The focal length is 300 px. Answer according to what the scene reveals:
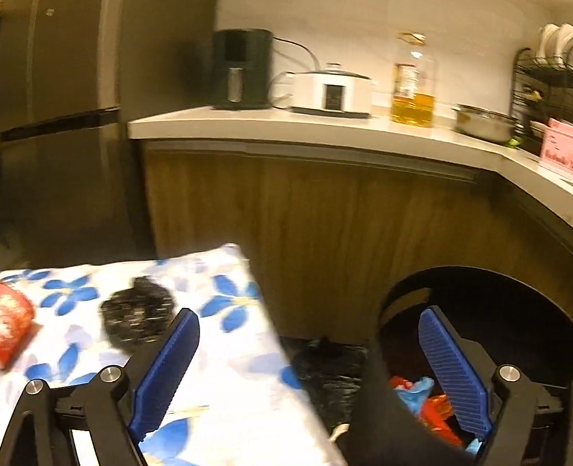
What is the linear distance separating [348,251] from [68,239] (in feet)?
2.976

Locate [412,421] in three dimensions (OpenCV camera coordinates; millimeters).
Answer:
(71, 111, 138)

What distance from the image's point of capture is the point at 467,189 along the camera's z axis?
65.6 cm

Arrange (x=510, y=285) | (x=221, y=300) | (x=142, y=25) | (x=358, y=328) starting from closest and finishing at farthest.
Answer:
(x=510, y=285) < (x=221, y=300) < (x=142, y=25) < (x=358, y=328)

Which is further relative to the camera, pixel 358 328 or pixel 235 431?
pixel 358 328

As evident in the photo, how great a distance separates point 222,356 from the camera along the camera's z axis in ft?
0.904

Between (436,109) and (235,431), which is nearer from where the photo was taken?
(235,431)

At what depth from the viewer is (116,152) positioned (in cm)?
70.3

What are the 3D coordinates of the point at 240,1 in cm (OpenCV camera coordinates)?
(-21.6, -99.0, 99.3)

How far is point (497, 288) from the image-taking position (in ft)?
0.884

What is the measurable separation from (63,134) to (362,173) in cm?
83.5

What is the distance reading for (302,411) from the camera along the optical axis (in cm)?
22.8

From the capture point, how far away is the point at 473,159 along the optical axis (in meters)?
0.600

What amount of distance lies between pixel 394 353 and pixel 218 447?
218 mm

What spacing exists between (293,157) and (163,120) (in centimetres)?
37.7

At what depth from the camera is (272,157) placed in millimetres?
722

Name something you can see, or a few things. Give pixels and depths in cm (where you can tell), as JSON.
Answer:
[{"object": "red cup", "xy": [3, 329]}, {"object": "floral cloth table", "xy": [233, 402], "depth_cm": 22.7}, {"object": "crumpled black bag", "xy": [136, 317], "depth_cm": 26.1}, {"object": "bin", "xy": [383, 411], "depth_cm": 16.8}]

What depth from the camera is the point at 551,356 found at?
200 millimetres
